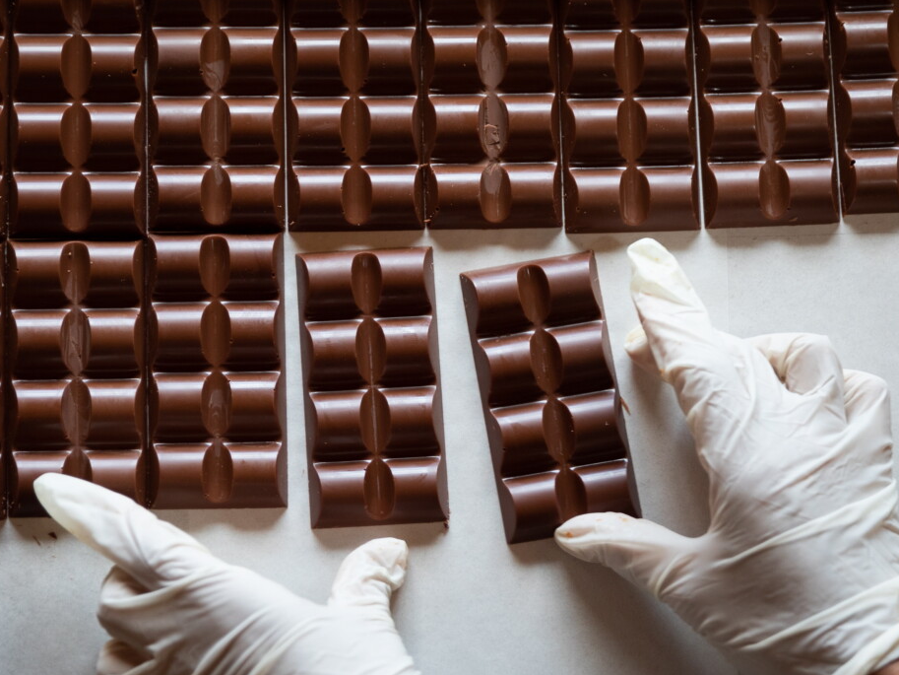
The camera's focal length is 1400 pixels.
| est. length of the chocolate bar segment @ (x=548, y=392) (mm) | 92 |
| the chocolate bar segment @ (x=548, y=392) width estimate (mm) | 48 |
